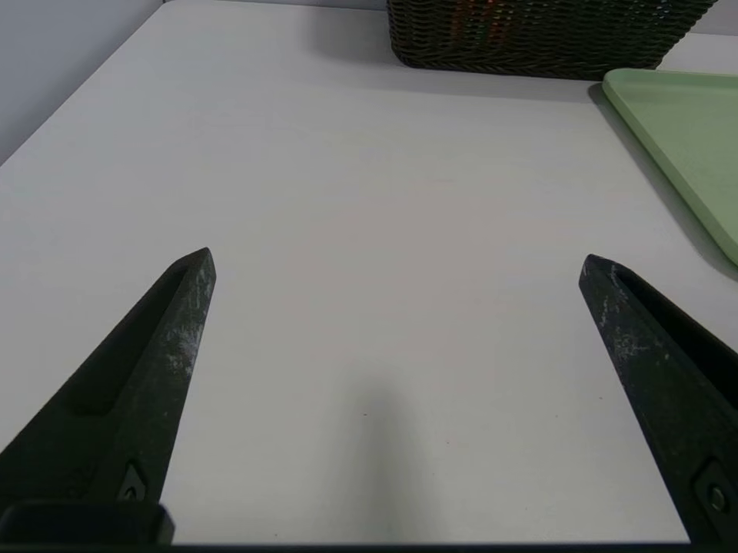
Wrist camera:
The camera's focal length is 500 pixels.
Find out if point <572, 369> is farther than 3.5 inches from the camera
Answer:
yep
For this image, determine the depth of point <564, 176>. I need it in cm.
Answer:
32.7
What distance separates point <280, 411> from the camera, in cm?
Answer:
19.1
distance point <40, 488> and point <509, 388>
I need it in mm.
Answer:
177
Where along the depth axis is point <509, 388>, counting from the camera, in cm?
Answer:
20.6
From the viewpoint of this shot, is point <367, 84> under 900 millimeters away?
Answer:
yep
